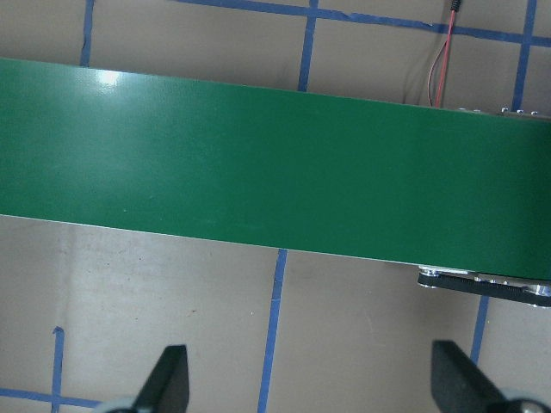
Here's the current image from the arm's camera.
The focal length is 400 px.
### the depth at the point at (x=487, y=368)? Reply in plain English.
Seen from the camera, the point at (x=487, y=368) lies at a depth of 18.4 inches.

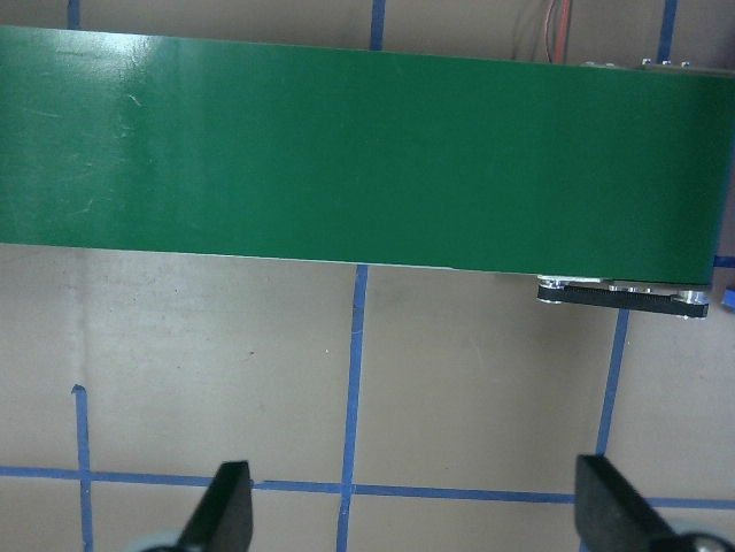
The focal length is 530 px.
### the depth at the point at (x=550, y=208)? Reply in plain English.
Seen from the camera, the point at (x=550, y=208) lies at a depth of 15.2 inches.

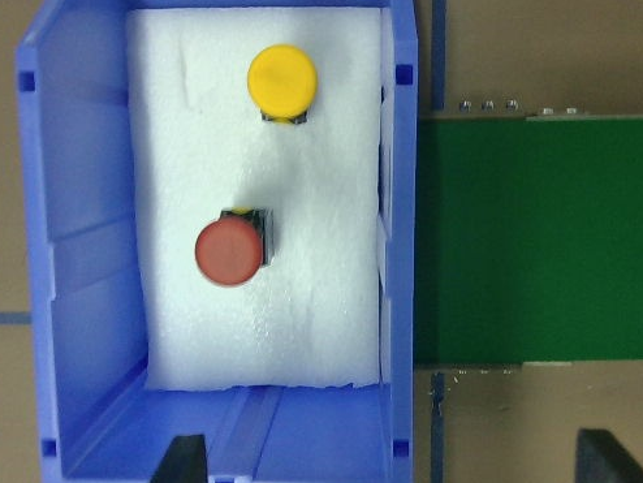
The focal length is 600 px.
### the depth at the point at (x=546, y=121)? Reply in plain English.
Seen from the camera, the point at (x=546, y=121) lies at a depth of 14.2 inches.

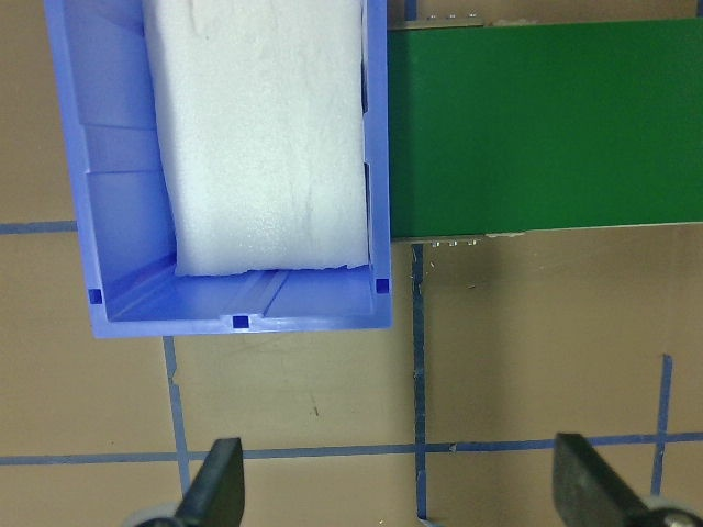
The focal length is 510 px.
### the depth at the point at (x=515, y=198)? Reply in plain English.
Seen from the camera, the point at (x=515, y=198) lies at a depth of 15.2 inches.

